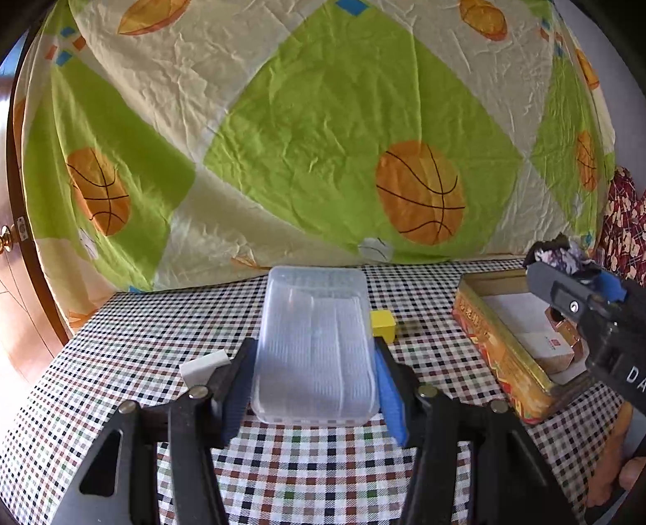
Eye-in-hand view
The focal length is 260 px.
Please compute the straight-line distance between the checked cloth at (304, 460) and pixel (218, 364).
10.7 cm
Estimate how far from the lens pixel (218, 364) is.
19.1 cm
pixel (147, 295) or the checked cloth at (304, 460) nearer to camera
the checked cloth at (304, 460)
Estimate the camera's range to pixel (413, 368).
21.9 cm
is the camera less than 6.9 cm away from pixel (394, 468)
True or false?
false
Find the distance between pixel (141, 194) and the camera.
30.1 cm
